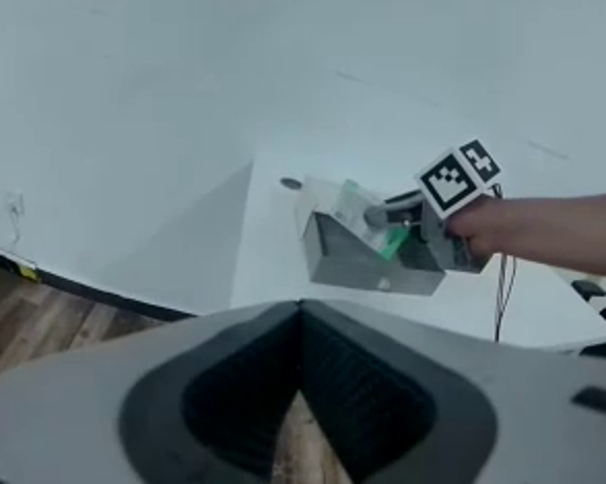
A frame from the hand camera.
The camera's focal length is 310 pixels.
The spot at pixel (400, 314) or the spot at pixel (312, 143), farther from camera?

the spot at pixel (312, 143)

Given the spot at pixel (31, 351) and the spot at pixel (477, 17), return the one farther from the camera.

the spot at pixel (31, 351)

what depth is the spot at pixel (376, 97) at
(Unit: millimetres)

788 millimeters

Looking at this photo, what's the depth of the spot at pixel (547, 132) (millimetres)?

901 millimeters

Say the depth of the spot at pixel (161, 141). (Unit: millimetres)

796 millimeters

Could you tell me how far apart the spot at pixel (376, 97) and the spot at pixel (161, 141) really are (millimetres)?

625 millimeters

